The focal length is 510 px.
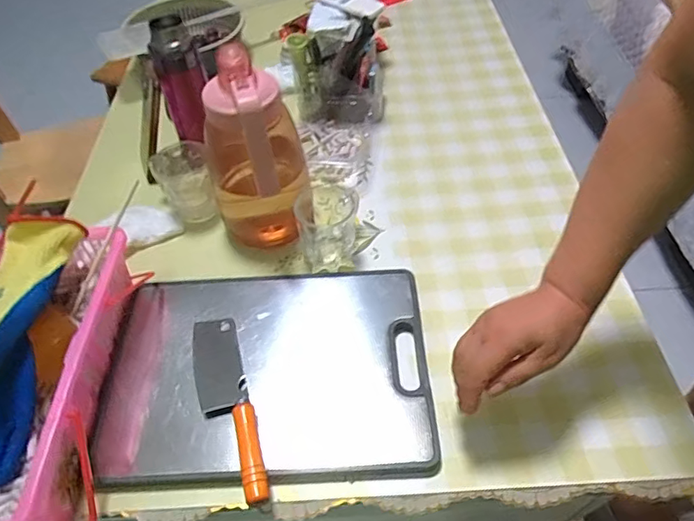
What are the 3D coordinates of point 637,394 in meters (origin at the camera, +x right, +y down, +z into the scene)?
(0.308, 0.142, 0.536)

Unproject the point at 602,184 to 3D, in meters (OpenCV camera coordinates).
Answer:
(0.215, -0.064, 0.426)

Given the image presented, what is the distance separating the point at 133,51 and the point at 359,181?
47.5cm

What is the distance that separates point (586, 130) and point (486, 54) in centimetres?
91.9

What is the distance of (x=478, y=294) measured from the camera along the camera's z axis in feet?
2.06

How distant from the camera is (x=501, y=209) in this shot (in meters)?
0.73

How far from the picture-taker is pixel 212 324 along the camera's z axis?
0.60m

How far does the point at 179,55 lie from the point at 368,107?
0.31m

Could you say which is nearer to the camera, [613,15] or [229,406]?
[229,406]

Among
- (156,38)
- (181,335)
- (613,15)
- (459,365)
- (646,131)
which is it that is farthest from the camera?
(613,15)

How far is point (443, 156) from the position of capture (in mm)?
804

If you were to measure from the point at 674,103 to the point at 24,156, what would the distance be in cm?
129.0

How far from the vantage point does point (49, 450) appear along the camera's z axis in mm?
447

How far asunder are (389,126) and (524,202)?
260mm

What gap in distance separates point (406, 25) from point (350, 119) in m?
0.36

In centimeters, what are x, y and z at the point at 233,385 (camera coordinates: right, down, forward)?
(-12.1, 13.4, 53.9)

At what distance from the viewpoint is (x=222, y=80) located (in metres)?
0.55

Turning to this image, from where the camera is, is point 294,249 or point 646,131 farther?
point 294,249

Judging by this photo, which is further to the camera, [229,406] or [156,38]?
[156,38]

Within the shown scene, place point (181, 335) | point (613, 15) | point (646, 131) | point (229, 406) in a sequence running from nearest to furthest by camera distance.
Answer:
point (646, 131)
point (229, 406)
point (181, 335)
point (613, 15)

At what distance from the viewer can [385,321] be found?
1.953ft

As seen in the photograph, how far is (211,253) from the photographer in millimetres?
719

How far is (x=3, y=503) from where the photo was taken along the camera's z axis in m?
0.46
